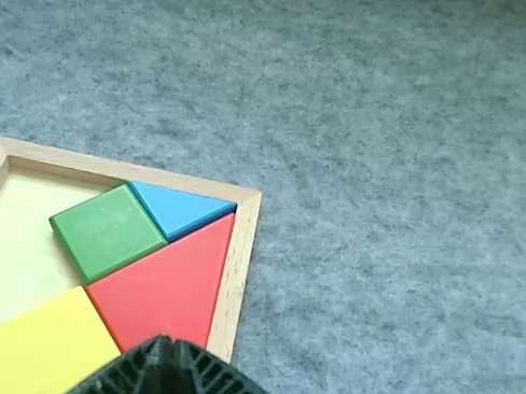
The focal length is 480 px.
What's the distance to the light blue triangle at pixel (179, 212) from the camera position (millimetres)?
199 mm

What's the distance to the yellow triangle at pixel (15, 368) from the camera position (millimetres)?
162 mm

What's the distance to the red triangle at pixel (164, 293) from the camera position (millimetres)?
180 mm

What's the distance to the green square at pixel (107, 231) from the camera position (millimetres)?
192 mm

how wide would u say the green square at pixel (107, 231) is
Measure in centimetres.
3.5 cm

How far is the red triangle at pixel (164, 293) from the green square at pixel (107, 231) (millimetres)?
35 mm

